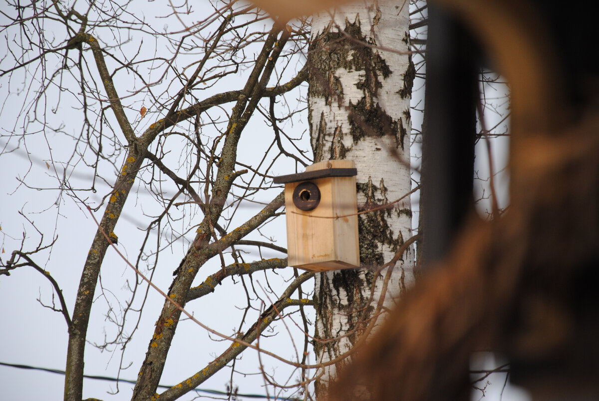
1. Looking at this photo, what's the depth of the wooden birdhouse (metres)?
Estimated at 2.25 meters.
2. need distance the birdhouse side panel at pixel x=345, y=220 to the birdhouse roof overhang at pixel x=315, y=175
(Unit: metres)
Looks like 0.16 meters.
3. Set the gripper width for the wooden birdhouse: how wide is it (metres)?
I'd say 0.19 meters.
4. So how long's the wooden birdhouse (metres)?
My estimate is 0.29 meters.
